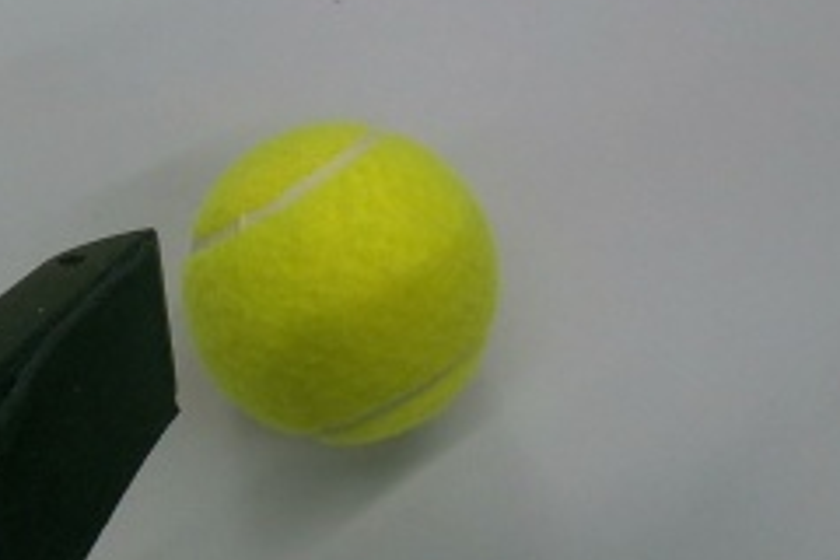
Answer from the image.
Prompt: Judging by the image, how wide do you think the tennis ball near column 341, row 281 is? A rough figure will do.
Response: Around 6 cm, I'd say.

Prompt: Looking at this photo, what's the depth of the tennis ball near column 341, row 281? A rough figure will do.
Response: Close to 13 cm.

